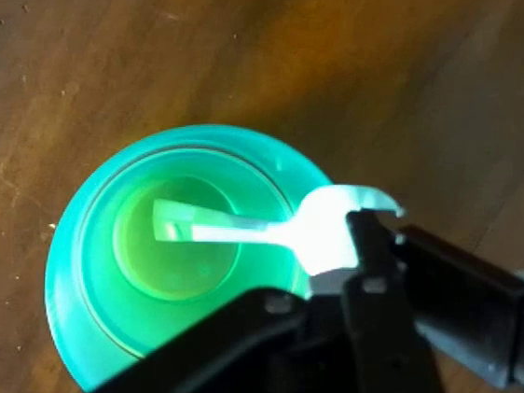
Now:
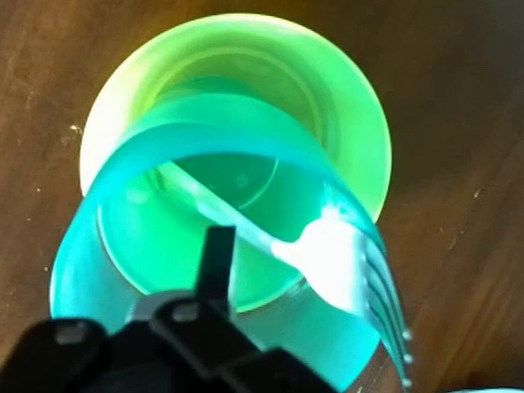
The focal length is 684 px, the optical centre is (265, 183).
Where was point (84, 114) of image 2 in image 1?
[60, 213]
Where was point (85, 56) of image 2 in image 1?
[67, 165]
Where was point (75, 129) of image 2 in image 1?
[53, 226]
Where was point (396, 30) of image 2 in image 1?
[350, 162]
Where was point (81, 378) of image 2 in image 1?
on the gripper
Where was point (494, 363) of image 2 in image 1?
out of view
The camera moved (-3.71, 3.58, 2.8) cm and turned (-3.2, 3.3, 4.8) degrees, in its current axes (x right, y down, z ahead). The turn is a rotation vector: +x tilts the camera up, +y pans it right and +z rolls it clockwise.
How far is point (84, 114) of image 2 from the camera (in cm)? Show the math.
In image 1: (60, 213)
Lens distortion: small
Without the rotation = (60, 213) rotated by (3.2, -3.3, -4.8) degrees = (18, 194)
Shift in y = 194 - 114 = 80 px
Pixels from centre = 194 - 183 = 11 px
Depth = (focal length * move down - pixels from centre * move ahead) / shift = (684 * 3.58 - 11 * 2.8) / 80 = (2448.72 - 30.8) / 80 = 2417.92 / 80 = 30.2 cm
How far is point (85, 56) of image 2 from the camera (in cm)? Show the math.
In image 1: (67, 165)
Lens distortion: small
Without the rotation = (67, 165) rotated by (3.2, -3.3, -4.8) degrees = (21, 145)
Shift in y = 145 - 56 = 89 px
Pixels from centre = 145 - 183 = -38 px
Depth = (focal length * move down - pixels from centre * move ahead) / shift = (684 * 3.58 - (-38) * 2.8) / 89 = (2448.72 - (-106.4)) / 89 = 2555.12 / 89 = 28.7 cm
